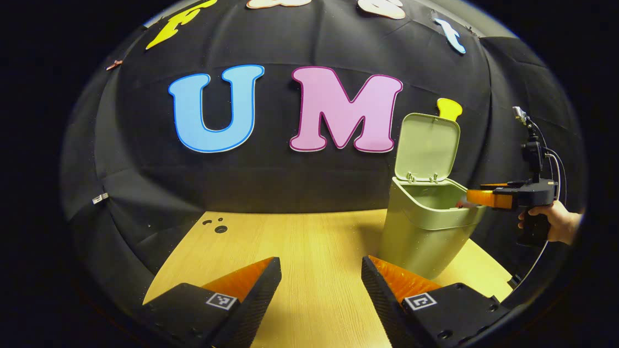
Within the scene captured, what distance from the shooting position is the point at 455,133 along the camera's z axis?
0.37 metres

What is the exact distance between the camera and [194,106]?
427mm

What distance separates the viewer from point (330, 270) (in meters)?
0.42

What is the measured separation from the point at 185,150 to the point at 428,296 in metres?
0.68

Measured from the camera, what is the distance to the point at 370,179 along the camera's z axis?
0.63 m

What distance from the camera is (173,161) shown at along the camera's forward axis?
0.50m

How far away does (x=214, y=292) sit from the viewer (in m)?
0.07

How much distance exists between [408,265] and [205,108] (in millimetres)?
732

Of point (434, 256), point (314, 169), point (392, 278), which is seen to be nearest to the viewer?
point (392, 278)

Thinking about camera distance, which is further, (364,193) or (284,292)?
(364,193)

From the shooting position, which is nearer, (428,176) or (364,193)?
(428,176)

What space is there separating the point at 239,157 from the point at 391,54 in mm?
643

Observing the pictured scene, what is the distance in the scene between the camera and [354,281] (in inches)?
14.73

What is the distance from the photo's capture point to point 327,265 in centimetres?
44.2

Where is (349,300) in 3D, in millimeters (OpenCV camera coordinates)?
(93, 345, 311)

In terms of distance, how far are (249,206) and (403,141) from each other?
596 millimetres

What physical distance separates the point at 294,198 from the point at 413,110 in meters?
0.57

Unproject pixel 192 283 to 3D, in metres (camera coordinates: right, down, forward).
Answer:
(-0.334, 0.339, 0.315)

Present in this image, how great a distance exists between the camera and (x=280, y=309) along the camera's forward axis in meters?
0.29

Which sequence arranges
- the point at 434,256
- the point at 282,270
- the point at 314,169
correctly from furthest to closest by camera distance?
the point at 314,169
the point at 282,270
the point at 434,256

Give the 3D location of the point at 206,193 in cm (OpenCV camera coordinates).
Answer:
(-40.4, 8.1, 60.2)

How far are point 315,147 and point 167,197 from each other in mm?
648

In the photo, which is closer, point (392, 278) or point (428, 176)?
point (392, 278)
